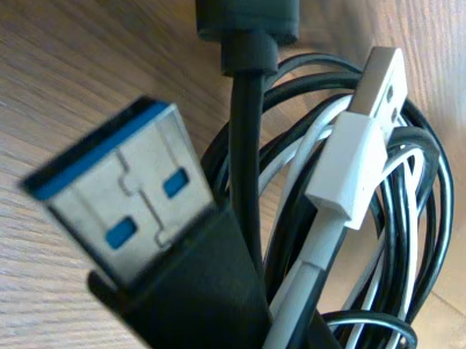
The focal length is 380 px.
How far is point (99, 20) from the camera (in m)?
0.089
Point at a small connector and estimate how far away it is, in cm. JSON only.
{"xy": [122, 191], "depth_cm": 4.6}
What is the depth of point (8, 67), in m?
0.081
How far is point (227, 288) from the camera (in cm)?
6.1
